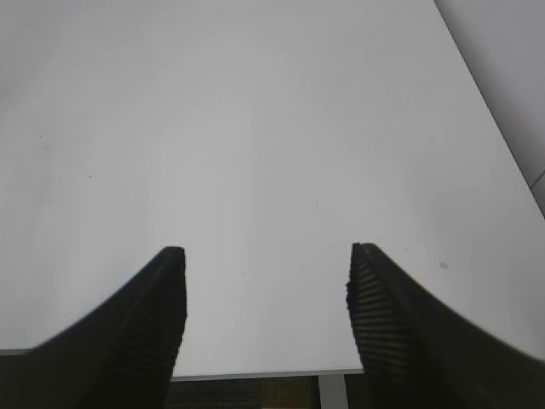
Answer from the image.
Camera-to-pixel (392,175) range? 462 mm
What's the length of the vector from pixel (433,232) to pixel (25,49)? 506 mm
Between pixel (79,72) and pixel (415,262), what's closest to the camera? pixel (415,262)
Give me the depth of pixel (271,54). 550 mm
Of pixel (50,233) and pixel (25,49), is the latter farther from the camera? yes
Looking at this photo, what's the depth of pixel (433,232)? 427 mm
